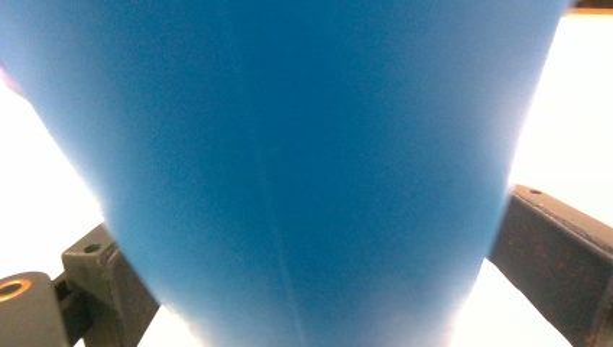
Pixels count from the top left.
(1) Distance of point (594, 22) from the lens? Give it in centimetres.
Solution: 28.0
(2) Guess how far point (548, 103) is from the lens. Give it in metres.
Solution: 0.194
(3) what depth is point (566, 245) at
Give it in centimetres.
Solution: 6.5
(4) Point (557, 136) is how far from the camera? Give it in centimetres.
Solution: 16.9
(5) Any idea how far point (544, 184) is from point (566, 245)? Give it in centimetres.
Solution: 9.7
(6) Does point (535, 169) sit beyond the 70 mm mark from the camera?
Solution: Yes
